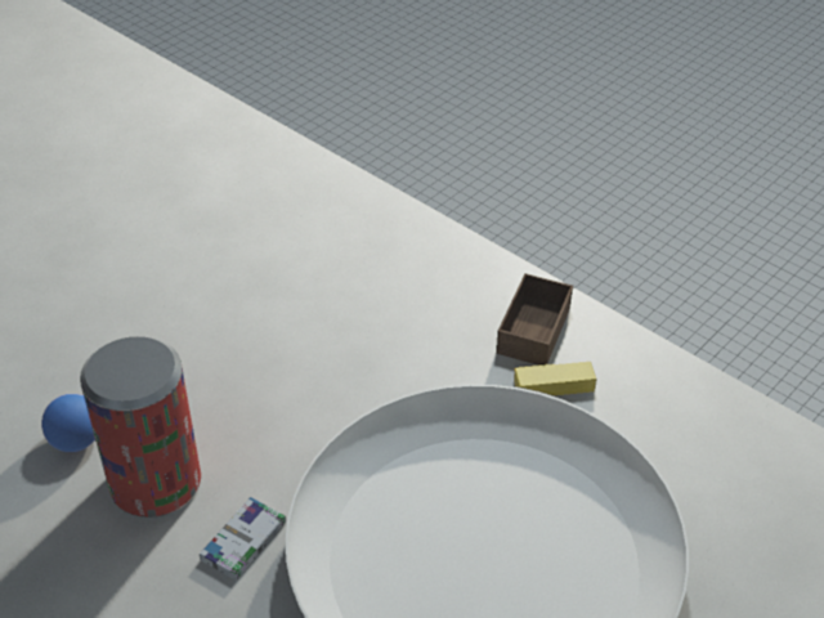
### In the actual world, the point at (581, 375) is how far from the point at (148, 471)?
34 centimeters

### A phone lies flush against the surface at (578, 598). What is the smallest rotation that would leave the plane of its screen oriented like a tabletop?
0°

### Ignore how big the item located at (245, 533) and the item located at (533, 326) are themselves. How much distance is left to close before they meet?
23 centimeters

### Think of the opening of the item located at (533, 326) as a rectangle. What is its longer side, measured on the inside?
7 centimeters

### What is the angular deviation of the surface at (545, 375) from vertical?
90°

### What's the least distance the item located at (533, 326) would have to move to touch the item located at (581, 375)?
1 centimeter

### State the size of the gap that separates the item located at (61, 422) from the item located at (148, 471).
2 centimeters

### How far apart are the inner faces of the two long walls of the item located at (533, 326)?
4 centimeters

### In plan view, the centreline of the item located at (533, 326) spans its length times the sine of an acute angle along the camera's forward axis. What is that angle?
69°

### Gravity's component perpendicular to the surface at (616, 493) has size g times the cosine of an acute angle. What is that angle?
28°

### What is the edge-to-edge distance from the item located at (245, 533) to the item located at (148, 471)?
4 centimeters

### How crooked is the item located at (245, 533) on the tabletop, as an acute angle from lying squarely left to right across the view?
58°

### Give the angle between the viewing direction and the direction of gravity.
46°

